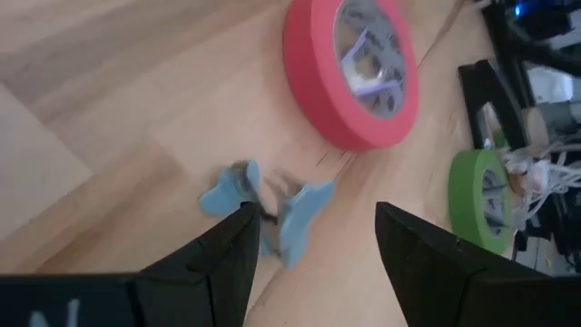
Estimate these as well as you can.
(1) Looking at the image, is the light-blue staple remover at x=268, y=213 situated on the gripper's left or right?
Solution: left
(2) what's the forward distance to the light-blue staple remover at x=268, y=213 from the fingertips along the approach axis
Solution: about 2.5 centimeters
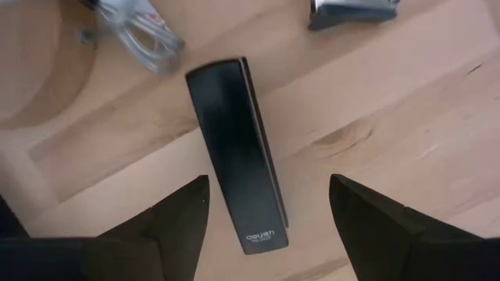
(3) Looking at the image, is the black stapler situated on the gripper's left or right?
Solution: left
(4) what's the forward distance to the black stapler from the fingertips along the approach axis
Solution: about 2.2 centimeters
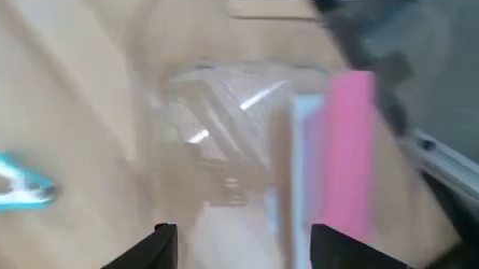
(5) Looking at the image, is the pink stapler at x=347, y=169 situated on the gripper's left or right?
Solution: right
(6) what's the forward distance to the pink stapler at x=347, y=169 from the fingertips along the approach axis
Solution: about 11.7 centimeters
